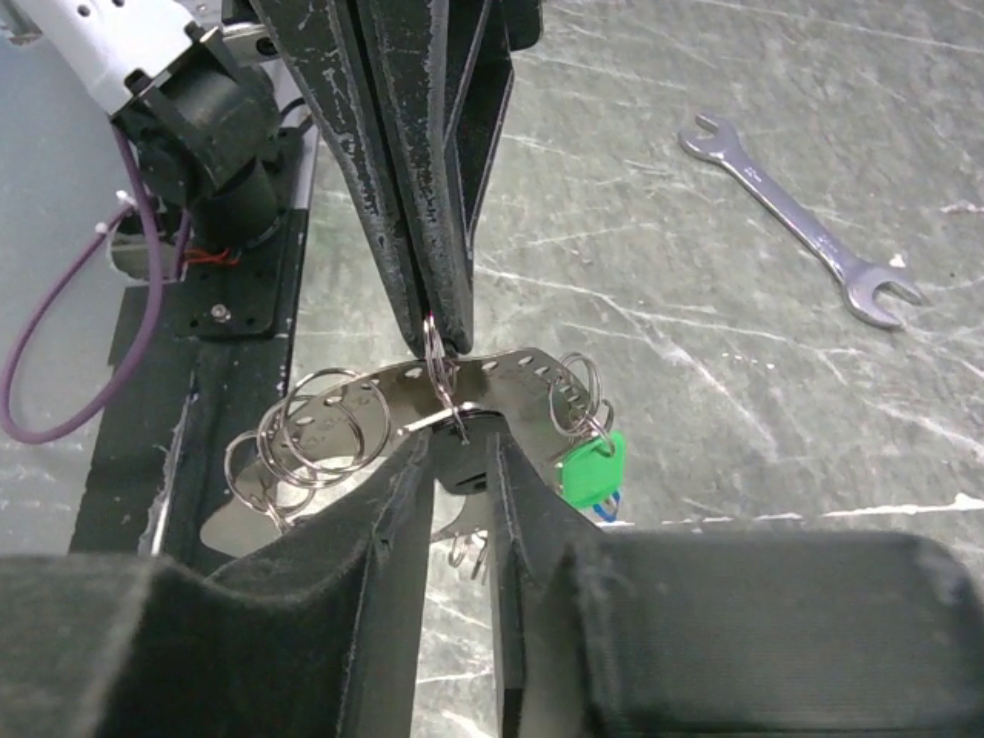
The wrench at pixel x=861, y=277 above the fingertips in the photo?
yes
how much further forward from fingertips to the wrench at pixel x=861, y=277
~266mm
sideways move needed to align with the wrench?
right: 267mm
